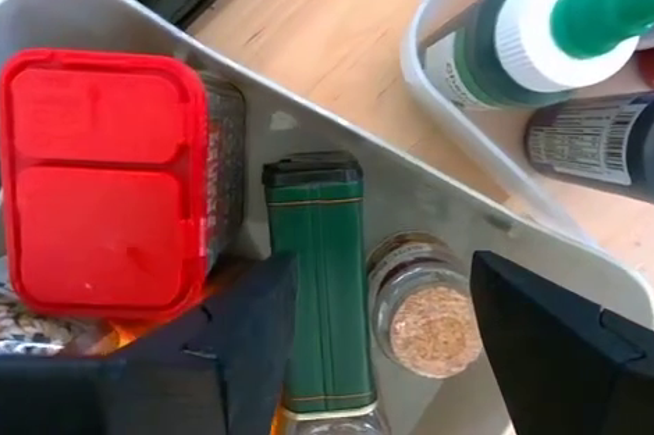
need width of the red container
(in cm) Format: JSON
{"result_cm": 4.7}
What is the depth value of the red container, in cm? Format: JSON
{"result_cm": 10.2}
